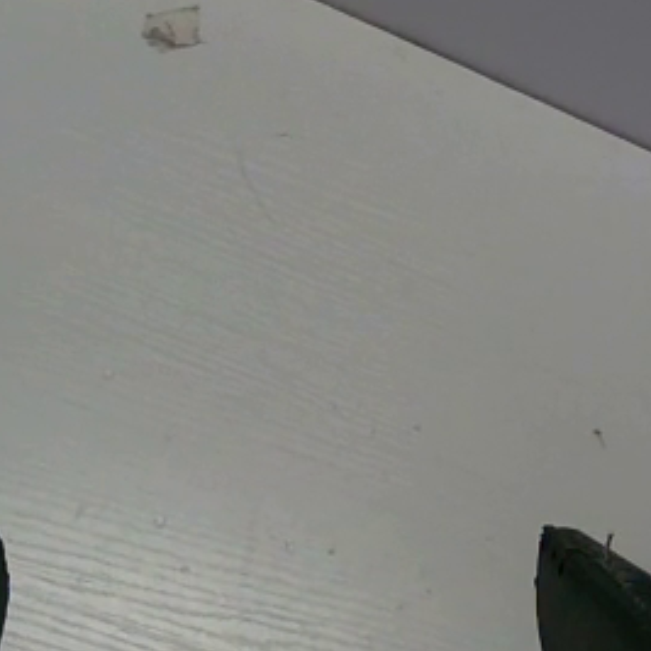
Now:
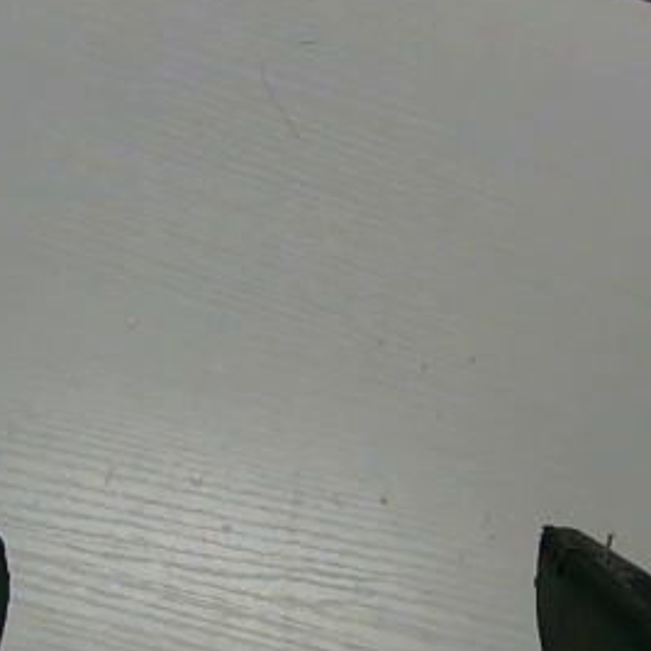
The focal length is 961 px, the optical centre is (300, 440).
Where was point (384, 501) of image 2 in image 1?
[331, 551]
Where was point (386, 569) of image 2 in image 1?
[330, 614]
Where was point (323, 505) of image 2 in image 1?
[274, 552]
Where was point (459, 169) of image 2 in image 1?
[412, 256]
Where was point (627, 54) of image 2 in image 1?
[565, 165]
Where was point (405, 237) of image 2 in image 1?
[361, 313]
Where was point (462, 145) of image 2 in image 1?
[415, 234]
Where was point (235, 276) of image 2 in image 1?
[204, 338]
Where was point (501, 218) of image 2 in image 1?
[447, 301]
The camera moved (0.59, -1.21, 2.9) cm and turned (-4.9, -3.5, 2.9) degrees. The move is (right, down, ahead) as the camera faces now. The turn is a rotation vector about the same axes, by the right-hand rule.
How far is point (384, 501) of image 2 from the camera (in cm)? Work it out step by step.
Match in image 1: (331, 551)
Lens distortion: small
Corrected for the turn = (331, 551) rotated by (4.9, 3.5, -2.9) degrees = (393, 465)
Disparity in y = 465 − 501 = -36 px
Pixels from centre = 465 − 440 = 25 px
Depth = (focal length × move down − pixels from centre × move ahead) ÷ disparity = (961 × (-1.21) − 25 × 2.9) ÷ (-36) = (-1162.81 − 72.5) ÷ (-36) = -1235.31 ÷ (-36) = 34.3 cm
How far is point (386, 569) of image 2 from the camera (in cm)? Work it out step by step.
Match in image 1: (330, 614)
Lens distortion: small
Corrected for the turn = (330, 614) rotated by (4.9, 3.5, -2.9) degrees = (395, 528)
Disparity in y = 528 − 569 = -41 px
Pixels from centre = 528 − 440 = 88 px
Depth = (focal length × move down − pixels from centre × move ahead) ÷ disparity = (961 × (-1.21) − 88 × 2.9) ÷ (-41) = (-1162.81 − 255.2) ÷ (-41) = -1418.01 ÷ (-41) = 34.6 cm
